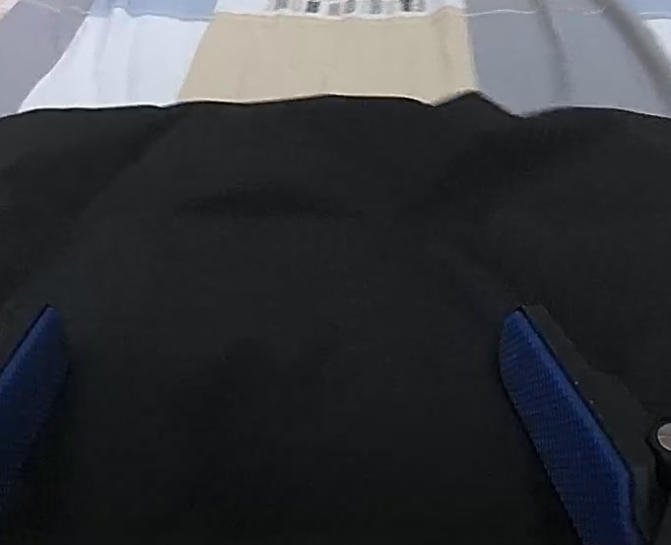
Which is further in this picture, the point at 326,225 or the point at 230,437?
the point at 326,225

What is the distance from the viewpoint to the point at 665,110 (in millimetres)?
330

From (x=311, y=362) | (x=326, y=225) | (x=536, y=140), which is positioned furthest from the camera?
(x=536, y=140)

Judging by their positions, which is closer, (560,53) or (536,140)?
(536,140)

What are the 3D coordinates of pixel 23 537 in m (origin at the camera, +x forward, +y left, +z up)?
(0.099, 0.058, -0.055)

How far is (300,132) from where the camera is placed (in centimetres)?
17.3

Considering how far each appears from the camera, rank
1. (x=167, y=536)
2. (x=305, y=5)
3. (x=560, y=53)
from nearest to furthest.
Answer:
(x=167, y=536) → (x=560, y=53) → (x=305, y=5)

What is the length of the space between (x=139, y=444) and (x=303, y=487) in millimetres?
33

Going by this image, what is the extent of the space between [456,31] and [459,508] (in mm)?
401

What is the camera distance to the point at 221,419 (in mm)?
116

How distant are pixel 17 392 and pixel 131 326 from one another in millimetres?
39

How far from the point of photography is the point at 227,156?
0.168 m

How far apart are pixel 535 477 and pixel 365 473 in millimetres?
32

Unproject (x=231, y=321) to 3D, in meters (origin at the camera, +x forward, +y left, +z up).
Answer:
(0.131, 0.023, -0.011)

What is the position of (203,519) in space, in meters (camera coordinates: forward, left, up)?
(0.105, 0.023, -0.047)

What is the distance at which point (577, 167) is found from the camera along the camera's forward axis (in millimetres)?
171

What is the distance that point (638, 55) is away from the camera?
0.362 meters

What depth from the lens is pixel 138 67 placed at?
0.481 m

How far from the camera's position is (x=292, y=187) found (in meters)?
0.161

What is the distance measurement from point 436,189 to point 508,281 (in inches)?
1.38

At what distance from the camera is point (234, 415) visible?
0.117 meters

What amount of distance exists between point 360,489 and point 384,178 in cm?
8.8
